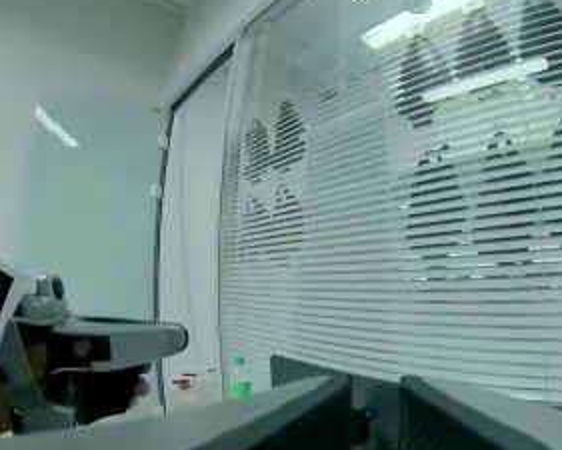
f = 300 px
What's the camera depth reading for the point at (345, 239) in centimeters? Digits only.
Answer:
76.5
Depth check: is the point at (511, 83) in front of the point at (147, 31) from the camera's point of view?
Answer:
Yes.
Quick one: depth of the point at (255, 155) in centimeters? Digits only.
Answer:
114.0
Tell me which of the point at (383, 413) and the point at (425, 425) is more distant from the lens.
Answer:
point at (383, 413)
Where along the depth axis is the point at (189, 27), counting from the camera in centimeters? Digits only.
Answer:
196.2
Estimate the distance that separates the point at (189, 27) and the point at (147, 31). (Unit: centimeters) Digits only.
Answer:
32.8
